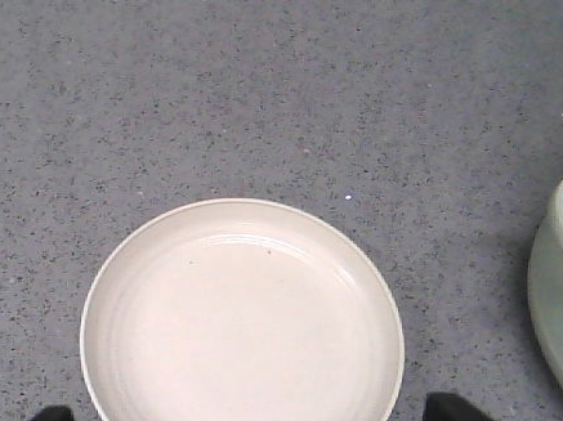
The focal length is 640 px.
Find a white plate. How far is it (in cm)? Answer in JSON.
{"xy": [241, 334], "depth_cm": 40.3}
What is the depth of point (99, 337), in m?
0.38
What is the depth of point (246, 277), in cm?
42.3
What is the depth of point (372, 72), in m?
0.55
